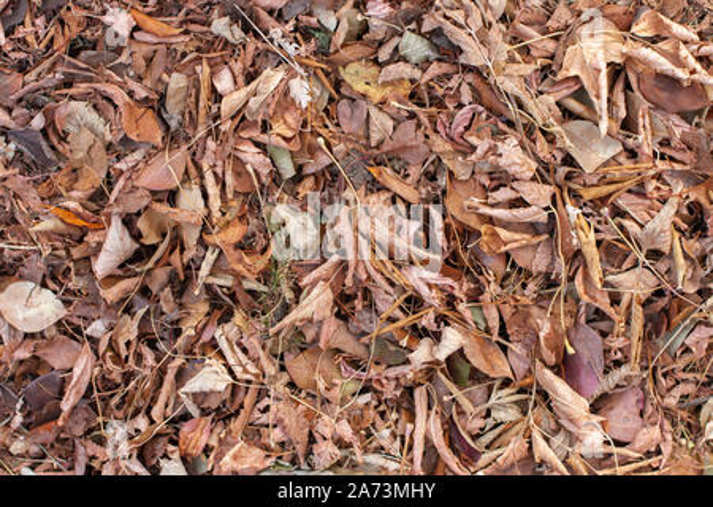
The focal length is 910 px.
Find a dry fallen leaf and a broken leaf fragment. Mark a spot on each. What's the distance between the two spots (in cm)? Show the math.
Dry fallen leaf: pixel (114, 249), depth ≈ 69.1 cm
Broken leaf fragment: pixel (371, 81), depth ≈ 70.1 cm
Difference across the image ≈ 23.4 cm
Depth difference = 70.1 - 69.1 = 1.0 cm
Distance = √(difference across the image² + depth difference²) = √(23.4² + 1.0²) = 23.4 cm
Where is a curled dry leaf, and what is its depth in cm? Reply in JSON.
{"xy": [572, 411], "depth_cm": 66.9}
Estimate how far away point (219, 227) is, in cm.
69.9
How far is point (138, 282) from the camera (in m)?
0.701
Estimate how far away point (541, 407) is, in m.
0.685
